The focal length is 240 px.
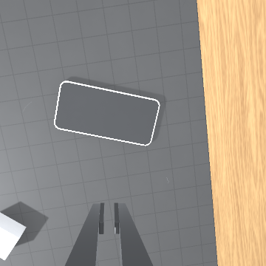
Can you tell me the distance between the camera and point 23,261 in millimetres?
397

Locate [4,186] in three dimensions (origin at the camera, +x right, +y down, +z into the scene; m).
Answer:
(-0.203, 0.084, 0.371)

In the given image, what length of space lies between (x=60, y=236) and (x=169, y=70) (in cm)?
31.8

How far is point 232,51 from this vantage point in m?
1.265

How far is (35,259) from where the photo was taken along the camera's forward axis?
1.308 ft

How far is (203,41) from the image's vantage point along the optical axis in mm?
1241

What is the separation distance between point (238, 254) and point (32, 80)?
5.221 ft

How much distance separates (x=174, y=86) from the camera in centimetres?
37.1

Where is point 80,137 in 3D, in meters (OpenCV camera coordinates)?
(-0.082, 0.007, 0.369)

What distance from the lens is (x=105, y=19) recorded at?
1.124ft

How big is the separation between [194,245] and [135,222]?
11.2 cm

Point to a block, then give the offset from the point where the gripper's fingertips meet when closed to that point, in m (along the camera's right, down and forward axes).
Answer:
(1, 236), offset (-0.184, 0.110, 0.208)

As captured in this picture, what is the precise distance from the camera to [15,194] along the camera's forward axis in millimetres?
375

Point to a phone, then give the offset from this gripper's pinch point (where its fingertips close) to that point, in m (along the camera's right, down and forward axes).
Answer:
(106,113), offset (-0.026, -0.074, 0.215)

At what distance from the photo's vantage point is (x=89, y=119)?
0.358 m

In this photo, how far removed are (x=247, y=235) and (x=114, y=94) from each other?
4.819ft
